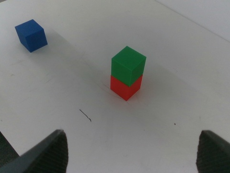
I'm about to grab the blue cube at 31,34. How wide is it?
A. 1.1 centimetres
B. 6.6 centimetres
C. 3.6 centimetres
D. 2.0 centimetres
B
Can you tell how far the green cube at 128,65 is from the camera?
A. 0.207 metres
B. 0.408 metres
B
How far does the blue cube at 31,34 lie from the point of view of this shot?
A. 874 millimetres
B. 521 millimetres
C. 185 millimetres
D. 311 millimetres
B
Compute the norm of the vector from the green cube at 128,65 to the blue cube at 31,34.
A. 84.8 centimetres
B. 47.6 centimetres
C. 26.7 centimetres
C
